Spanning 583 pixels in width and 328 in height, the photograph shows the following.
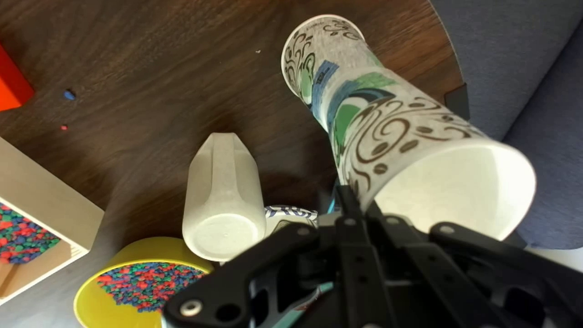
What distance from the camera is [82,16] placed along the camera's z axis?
0.28 m

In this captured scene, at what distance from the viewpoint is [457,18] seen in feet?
3.44

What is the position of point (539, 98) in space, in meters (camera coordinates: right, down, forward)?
(0.954, -0.264, 1.299)

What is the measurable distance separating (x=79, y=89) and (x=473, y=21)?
3.749ft

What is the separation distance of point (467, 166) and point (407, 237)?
0.09m

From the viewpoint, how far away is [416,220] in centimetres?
19.6

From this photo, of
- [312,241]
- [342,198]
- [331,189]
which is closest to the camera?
[312,241]

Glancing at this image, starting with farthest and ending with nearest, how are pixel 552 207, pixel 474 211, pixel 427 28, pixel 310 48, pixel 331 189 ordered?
1. pixel 552 207
2. pixel 331 189
3. pixel 427 28
4. pixel 310 48
5. pixel 474 211

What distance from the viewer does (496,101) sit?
130.2 cm

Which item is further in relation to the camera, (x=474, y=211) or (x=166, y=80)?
(x=166, y=80)

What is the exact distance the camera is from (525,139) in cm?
132.6

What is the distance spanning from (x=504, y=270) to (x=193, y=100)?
304 mm

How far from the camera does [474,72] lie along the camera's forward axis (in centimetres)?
119.4

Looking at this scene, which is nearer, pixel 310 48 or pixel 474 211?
pixel 474 211

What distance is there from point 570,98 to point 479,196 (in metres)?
1.36

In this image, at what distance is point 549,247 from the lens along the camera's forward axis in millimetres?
1305

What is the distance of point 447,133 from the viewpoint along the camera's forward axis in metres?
0.14

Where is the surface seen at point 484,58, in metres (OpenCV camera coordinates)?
(0.664, -0.376, 1.162)

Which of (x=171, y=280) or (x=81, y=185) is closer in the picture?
(x=81, y=185)

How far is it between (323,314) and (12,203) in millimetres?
329

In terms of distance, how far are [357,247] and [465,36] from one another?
3.986 ft

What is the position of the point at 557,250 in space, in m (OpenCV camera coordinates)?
(1.081, 0.344, 1.370)

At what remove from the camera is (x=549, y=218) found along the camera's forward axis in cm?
123.8
